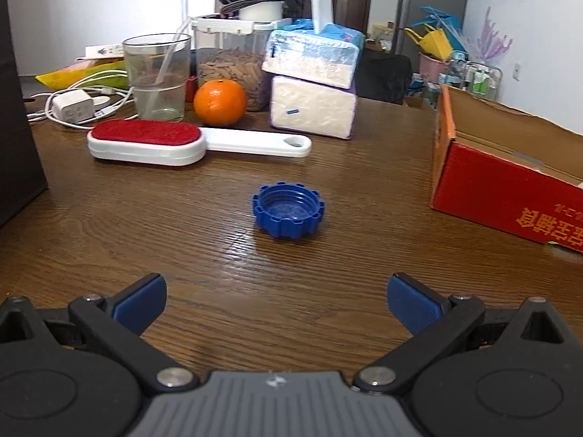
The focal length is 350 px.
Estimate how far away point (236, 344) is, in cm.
18.2
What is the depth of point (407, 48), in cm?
266.4
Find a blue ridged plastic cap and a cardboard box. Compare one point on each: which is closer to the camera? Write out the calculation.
Blue ridged plastic cap: pixel (288, 200), depth ~ 28.6 cm
Cardboard box: pixel (510, 171), depth ~ 24.8 cm
Depths: 24.8 < 28.6
Closer: cardboard box
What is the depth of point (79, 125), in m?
0.408
